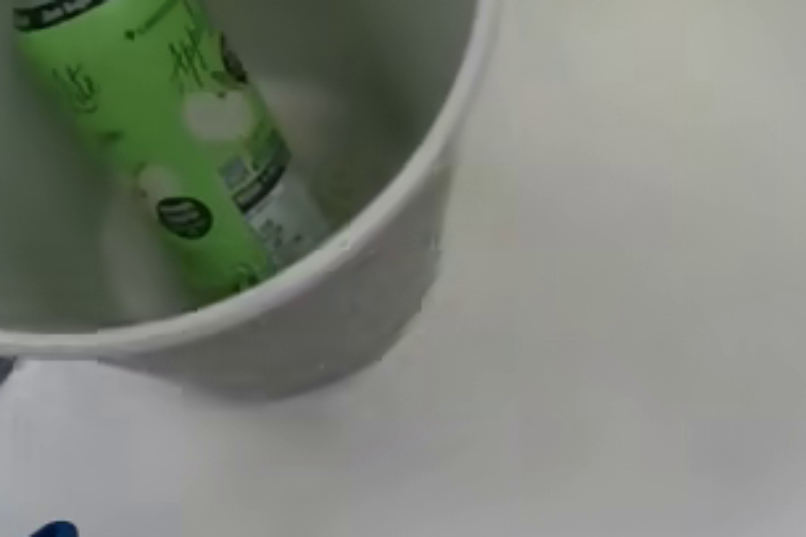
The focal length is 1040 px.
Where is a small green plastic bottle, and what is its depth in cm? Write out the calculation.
Location: (119, 35)
Edges: (63, 112), (207, 18)
Size in the image = sqrt((207 - 63)^2 + (112 - 18)^2) = 172 px
True size: about 5.8 cm
Distance from the camera = focal length * true size / size in the image = 1040 * 5.8 / 172 = 35.1 cm
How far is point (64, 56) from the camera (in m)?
0.33
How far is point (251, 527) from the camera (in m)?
0.45
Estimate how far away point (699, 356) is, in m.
0.47
